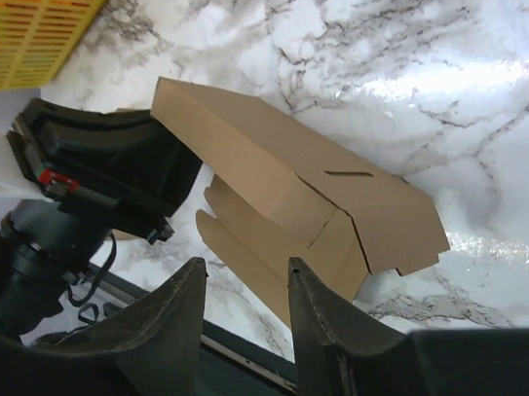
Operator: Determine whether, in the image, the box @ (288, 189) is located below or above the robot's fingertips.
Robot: above
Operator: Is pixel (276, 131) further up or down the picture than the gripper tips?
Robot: up
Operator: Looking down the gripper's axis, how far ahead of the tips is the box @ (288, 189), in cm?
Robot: ~2.8 centimeters
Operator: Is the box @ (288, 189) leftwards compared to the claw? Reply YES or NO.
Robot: NO
